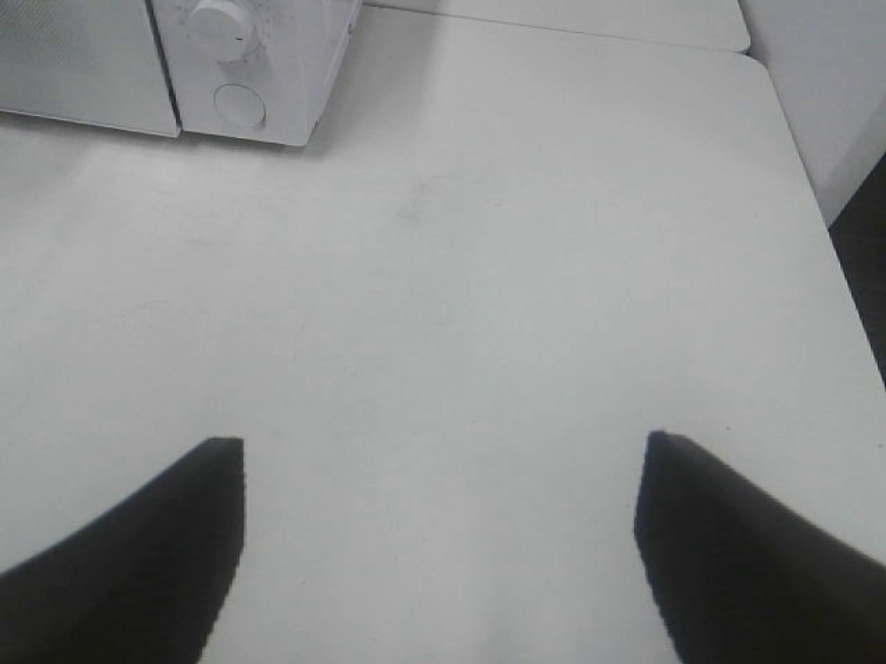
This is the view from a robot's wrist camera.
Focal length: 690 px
Which way should the timer knob at pixel (223, 26) slide to get farther from the centre of the photo, right or left? Answer in JSON.
Answer:
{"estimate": "left"}
Were the timer knob at pixel (223, 26) dragged directly away from the gripper, would it drift left or right in this view? Answer in JSON.
Answer:
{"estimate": "left"}
